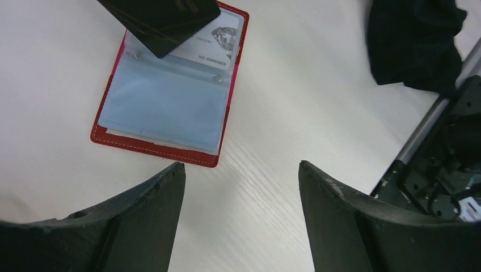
Input: If only the right half of the picture were blacked out, would the black card at pixel (163, 21) be mostly blacked out too?
Options: yes | no
Output: no
Input: Which way should the gripper drift, right or left, to bump into the black card at pixel (163, 21)?
Options: right | left
Output: left
